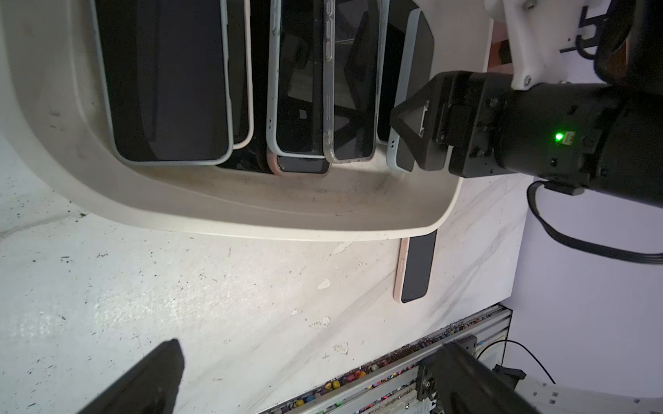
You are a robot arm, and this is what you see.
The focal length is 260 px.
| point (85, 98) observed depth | 0.155m. |
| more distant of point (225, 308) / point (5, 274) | Point (225, 308). |
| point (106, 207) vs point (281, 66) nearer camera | Point (106, 207). |
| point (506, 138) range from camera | 0.199m. |
